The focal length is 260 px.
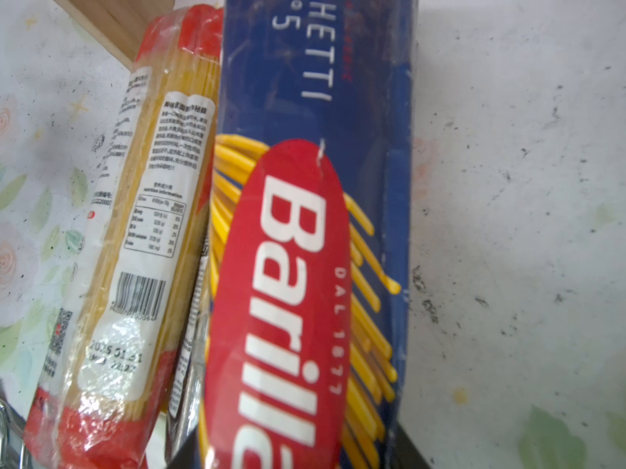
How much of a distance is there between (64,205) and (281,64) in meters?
0.30

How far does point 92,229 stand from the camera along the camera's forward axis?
0.490ft

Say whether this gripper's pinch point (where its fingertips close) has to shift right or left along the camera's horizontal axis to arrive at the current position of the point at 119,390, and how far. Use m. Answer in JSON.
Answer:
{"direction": "left", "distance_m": 0.091}

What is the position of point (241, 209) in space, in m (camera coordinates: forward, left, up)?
(0.063, 0.018, 0.005)

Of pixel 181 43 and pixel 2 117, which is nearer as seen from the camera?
pixel 181 43

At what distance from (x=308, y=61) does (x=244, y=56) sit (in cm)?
1.9

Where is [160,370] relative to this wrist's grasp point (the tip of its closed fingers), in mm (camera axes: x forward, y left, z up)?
(43, 76, -14)

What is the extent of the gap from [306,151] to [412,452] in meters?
0.07

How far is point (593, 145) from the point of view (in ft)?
0.51

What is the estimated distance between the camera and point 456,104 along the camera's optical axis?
0.18m

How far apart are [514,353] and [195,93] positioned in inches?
8.88

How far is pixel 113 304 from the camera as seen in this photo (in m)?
0.13

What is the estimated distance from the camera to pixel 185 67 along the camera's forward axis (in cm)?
16.4

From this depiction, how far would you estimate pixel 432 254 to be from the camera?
161 mm

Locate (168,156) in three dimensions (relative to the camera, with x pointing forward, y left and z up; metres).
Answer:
(0.149, 0.084, 0.042)

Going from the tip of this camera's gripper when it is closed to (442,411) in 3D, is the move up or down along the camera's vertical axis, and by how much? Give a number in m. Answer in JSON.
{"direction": "down", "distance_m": 0.035}

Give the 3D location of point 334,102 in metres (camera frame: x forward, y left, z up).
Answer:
(0.074, -0.006, 0.033)

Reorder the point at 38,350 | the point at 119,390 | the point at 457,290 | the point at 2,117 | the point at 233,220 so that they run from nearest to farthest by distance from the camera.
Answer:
the point at 233,220 → the point at 119,390 → the point at 457,290 → the point at 38,350 → the point at 2,117

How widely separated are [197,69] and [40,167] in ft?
0.82

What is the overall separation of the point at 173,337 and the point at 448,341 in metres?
0.15

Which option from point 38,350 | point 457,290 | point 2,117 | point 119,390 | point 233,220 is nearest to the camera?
point 233,220

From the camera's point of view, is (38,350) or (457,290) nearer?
(457,290)

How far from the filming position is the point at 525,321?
14.4 cm

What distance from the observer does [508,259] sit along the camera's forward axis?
15.2cm

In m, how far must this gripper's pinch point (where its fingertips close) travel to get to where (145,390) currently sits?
0.09

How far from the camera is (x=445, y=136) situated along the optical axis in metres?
0.17

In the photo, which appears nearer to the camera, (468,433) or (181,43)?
(468,433)
